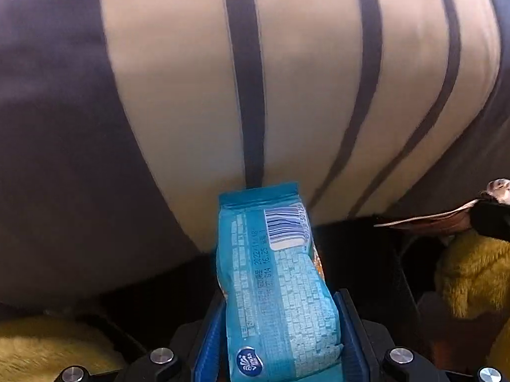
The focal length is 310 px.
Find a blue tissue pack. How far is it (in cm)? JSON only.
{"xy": [283, 323], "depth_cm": 9.7}
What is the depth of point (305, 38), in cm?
9.9
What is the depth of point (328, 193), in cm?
22.3
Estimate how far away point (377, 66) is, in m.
0.116
